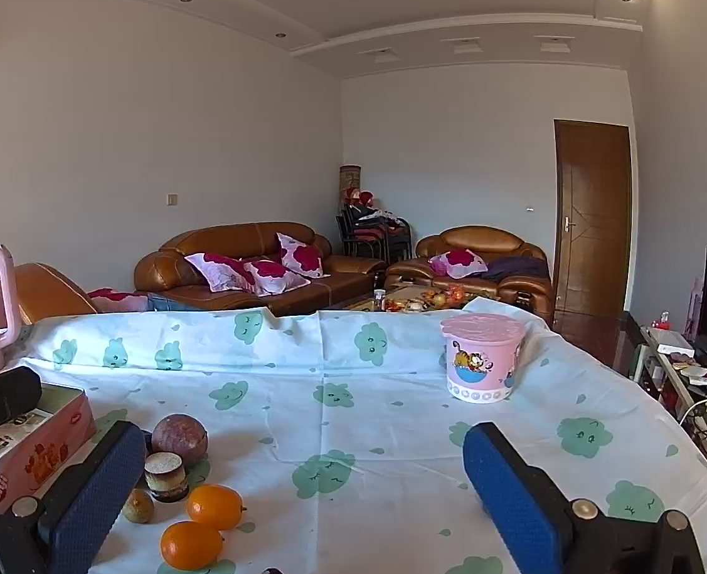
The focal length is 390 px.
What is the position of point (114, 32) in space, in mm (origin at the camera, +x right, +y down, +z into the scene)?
(-1685, -1975, 2003)

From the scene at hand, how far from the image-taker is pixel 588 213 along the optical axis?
11.665ft

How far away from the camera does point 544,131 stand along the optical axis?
3.623m

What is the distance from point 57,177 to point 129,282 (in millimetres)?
939

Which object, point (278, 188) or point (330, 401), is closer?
point (330, 401)

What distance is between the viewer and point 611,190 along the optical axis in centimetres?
338.3

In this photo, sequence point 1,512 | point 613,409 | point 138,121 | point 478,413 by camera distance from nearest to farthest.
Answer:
point 1,512, point 613,409, point 478,413, point 138,121

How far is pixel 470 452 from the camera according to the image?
0.106 m

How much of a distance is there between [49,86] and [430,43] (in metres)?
3.489

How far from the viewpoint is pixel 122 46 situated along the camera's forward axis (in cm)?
209.4

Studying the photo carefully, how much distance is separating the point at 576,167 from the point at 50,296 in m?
4.486

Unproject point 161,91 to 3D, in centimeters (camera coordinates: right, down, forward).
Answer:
(-144.6, -158.1, 248.1)

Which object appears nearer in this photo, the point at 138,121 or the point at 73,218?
the point at 73,218

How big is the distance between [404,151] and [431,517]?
4.548m

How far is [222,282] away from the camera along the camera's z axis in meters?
2.331

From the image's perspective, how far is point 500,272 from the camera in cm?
331.9

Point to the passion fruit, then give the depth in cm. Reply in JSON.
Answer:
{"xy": [179, 436], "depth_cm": 27.6}

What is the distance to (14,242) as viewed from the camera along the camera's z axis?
5.387 ft
